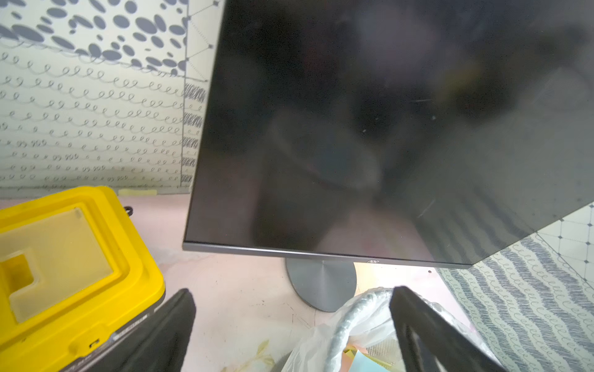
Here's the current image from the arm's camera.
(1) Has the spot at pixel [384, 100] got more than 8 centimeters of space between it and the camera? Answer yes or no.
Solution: Yes
